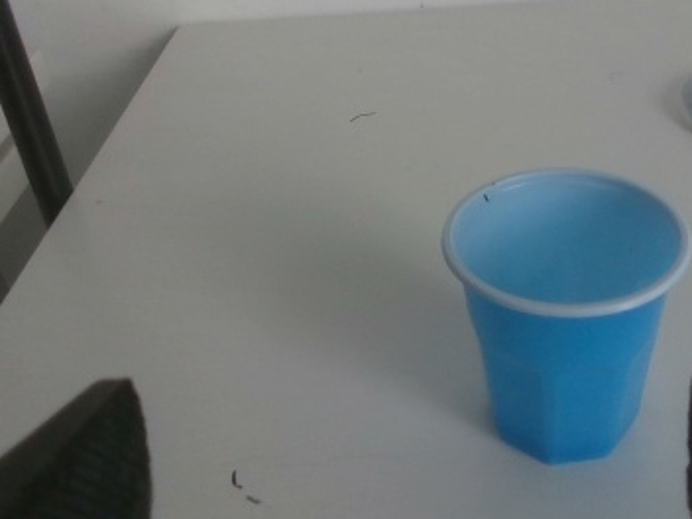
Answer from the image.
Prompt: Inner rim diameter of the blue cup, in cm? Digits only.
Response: 6

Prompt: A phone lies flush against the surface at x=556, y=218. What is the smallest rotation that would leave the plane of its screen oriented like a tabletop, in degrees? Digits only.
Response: 87

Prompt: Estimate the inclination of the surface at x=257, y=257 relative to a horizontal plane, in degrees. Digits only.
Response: 0

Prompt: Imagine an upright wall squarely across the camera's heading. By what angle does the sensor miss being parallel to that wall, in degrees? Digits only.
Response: 36

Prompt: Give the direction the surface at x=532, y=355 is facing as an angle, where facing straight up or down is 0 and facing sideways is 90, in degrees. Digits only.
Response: 79

